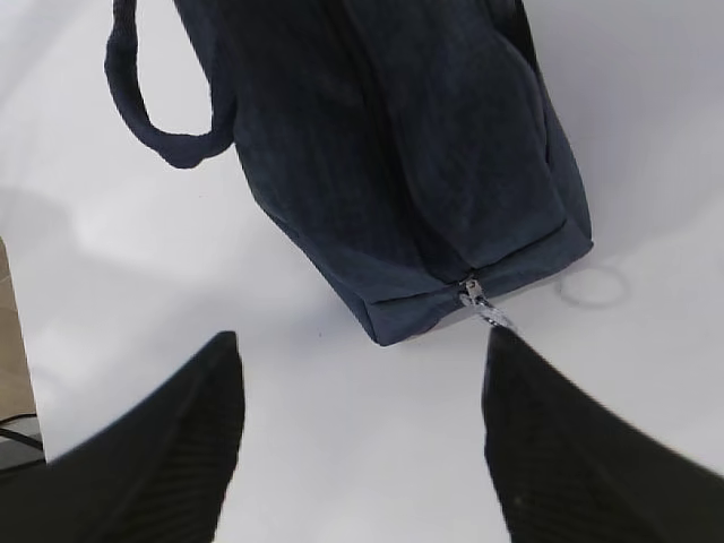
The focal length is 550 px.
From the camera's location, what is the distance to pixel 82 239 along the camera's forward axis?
41.3 centimetres

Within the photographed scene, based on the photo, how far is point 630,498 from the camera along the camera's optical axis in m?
0.063

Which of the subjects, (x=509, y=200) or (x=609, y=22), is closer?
(x=509, y=200)

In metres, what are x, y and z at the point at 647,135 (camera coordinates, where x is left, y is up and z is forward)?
(-0.158, 0.064, 0.312)

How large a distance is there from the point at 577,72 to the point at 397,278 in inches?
7.83

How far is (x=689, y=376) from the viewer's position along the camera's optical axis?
0.898 feet

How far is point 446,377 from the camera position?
30.9 cm

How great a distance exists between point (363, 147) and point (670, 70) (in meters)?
0.231

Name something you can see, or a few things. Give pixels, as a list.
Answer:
- loop handle [148, 125]

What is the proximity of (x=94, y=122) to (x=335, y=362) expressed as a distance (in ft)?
0.929

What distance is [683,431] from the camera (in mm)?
267

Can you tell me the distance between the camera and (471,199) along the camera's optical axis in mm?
186

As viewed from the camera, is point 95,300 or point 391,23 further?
point 95,300

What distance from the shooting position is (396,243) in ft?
0.658

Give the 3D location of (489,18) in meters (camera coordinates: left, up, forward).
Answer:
(-0.035, 0.066, 0.159)

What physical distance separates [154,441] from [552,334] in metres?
0.258

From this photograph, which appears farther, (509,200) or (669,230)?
(669,230)

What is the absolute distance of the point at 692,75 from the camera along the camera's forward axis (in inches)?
12.36
